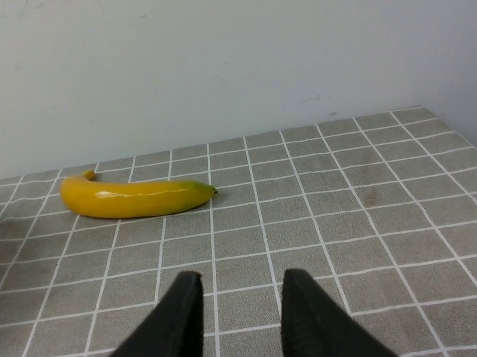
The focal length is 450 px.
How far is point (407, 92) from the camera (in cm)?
57.0
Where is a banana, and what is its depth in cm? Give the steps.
Position in the image: (99, 200)
Opposite edges: (60, 190), (200, 204)
Size in the image = √((200 − 60)² + (204 − 190)²) = 141 px
True size ≈ 15.5 cm
Depth = focal length × true size ÷ size in the image = 450 × 15.5 ÷ 141 = 49.5 cm
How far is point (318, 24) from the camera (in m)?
0.52
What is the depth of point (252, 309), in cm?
33.7
